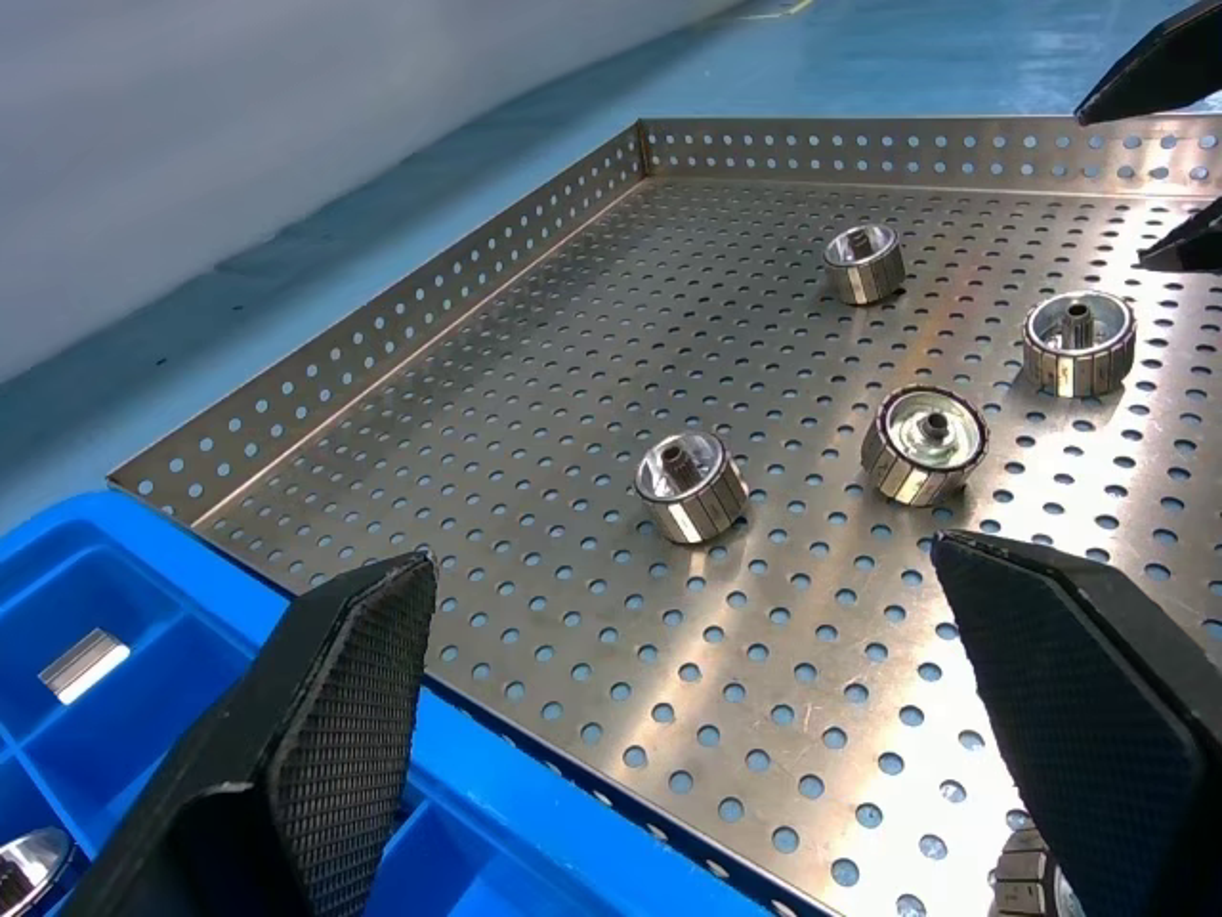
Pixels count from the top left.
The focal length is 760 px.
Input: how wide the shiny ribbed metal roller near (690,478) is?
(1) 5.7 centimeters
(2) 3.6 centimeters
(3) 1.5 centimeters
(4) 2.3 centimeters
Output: (2) 3.6 centimeters
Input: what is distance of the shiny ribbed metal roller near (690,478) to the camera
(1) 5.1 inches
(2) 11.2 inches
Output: (2) 11.2 inches
